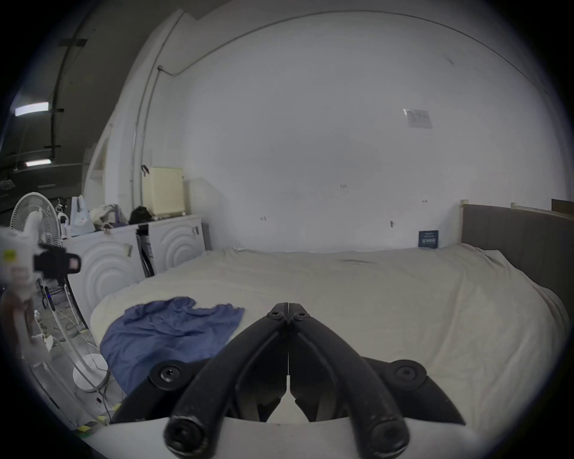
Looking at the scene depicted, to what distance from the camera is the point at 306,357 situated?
0.068 meters

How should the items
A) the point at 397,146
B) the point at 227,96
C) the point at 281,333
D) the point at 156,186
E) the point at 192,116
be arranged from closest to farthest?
the point at 281,333 → the point at 397,146 → the point at 156,186 → the point at 227,96 → the point at 192,116

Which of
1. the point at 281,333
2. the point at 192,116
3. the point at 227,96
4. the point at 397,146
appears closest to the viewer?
the point at 281,333

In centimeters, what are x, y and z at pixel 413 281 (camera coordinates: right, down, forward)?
(52.6, 21.3, 55.7)

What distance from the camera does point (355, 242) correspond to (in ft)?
3.801

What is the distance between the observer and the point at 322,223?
121.9 cm

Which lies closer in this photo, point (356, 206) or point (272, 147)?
point (356, 206)

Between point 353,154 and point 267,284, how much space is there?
1.019 m

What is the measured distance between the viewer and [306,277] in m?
0.761

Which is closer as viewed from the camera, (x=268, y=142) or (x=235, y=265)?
(x=235, y=265)

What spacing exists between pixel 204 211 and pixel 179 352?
149.1cm

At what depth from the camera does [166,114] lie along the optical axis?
5.433 feet

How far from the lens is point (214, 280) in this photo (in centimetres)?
77.5

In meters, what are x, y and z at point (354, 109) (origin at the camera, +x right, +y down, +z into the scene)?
(0.505, -0.900, 1.003)

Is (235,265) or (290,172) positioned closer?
(235,265)

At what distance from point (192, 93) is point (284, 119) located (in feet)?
4.815

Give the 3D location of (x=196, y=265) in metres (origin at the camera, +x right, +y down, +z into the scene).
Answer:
(-0.588, 0.233, 0.993)

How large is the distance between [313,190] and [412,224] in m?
0.770

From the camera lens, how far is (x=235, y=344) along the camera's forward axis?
0.208 feet

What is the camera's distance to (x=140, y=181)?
147.6cm

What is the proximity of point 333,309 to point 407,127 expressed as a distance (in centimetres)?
130.7

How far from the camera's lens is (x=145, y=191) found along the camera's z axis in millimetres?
1204

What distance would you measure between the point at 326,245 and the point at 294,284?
1.986 feet
